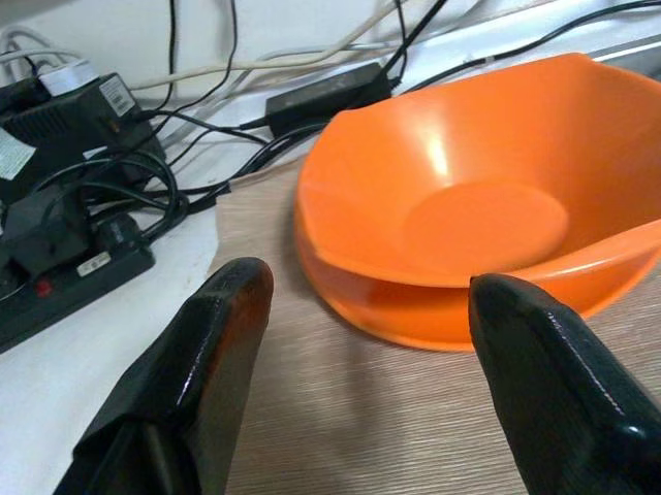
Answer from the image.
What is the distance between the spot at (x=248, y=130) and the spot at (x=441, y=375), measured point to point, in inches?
14.8 in
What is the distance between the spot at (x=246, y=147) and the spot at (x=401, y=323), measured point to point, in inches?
12.6 in
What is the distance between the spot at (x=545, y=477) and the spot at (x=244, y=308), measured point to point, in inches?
2.4 in
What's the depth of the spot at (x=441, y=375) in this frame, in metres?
0.179 m
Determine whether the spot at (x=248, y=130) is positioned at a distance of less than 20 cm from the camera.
No
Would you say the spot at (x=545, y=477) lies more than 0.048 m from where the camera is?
Yes
